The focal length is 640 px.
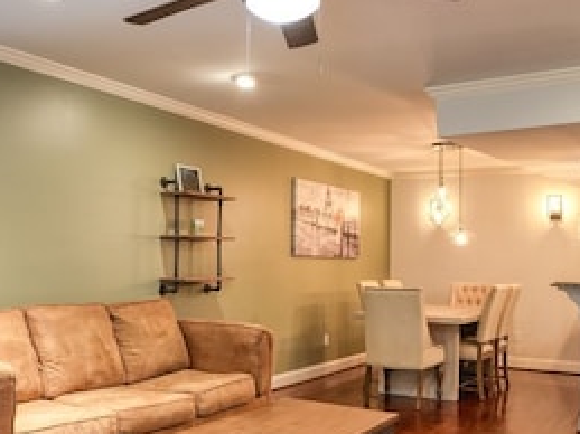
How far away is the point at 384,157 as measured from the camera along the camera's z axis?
285 inches

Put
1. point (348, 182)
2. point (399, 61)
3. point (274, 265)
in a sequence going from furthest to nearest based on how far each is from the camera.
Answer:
point (348, 182) → point (274, 265) → point (399, 61)

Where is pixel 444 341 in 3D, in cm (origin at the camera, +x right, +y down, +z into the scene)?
(135, 111, 567)

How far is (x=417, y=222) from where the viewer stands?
322 inches

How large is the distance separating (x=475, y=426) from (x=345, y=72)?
2.70 meters

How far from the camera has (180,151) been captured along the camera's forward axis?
4966mm

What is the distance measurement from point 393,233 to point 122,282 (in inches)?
183

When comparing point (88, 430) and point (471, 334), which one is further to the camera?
point (471, 334)

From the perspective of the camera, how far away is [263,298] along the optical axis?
586 cm

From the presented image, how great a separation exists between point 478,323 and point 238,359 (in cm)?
265

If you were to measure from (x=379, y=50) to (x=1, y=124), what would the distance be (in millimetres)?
2203

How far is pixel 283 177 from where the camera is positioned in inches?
245

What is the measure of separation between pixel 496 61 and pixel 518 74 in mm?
329

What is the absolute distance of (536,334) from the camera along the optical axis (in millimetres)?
7323

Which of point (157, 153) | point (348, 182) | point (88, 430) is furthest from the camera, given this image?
point (348, 182)

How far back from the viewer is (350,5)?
10.2ft

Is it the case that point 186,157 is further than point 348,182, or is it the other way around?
point 348,182

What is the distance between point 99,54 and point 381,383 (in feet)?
12.9

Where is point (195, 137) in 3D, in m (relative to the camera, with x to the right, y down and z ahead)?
(-0.76, -0.62, 5.14)

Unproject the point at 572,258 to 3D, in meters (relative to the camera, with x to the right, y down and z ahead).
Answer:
(3.08, 0.48, 7.20)

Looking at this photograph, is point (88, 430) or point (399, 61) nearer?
point (88, 430)

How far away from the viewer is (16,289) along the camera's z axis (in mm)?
3725

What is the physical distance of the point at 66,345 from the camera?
3.53 meters
